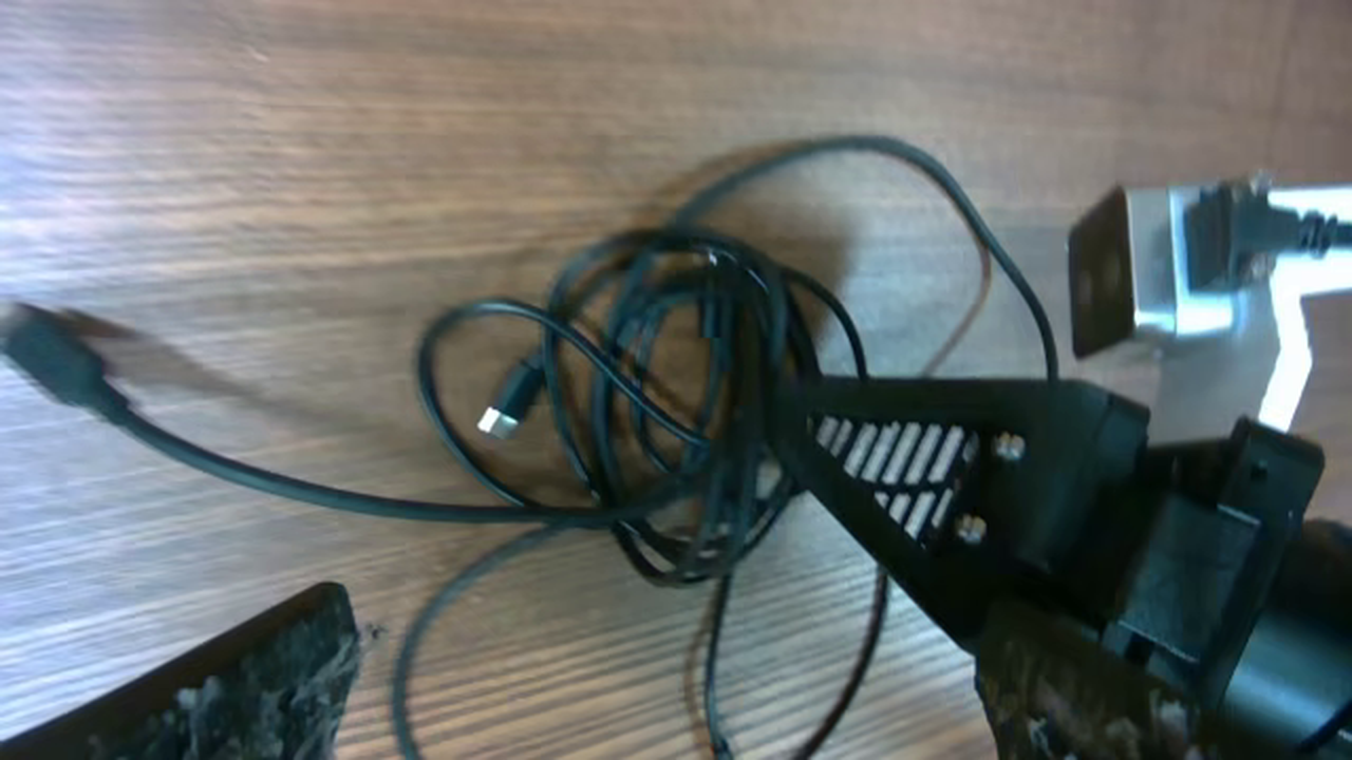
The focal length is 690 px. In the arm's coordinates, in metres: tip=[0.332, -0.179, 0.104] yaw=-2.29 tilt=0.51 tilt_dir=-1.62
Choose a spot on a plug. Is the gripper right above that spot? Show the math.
Plug: pixel (522, 383)
Spot straight below the gripper: (511, 440)
Gap right in the picture ≈ 0.003 m
Gap up in the picture ≈ 0.017 m
Picture right, in the arm's axes = (cos(yaw), sin(yaw)) = (cos(-2.29), sin(-2.29)) = (-0.659, -0.752)
Picture up, in the arm's axes = (-sin(yaw), cos(yaw)) = (0.752, -0.659)
Move = gap right · picture right + gap up · picture up = 0.003 · (-0.659, -0.752) + 0.017 · (0.752, -0.659) = (0.011, -0.013) m
Target = tip + move = (0.332, -0.179) + (0.011, -0.013) = (0.343, -0.192) m
Length of the move = √(0.011² + (-0.013)²) = 0.017 m
Lined up (within 0.02 m)? 0.017 < 0.02, so yes
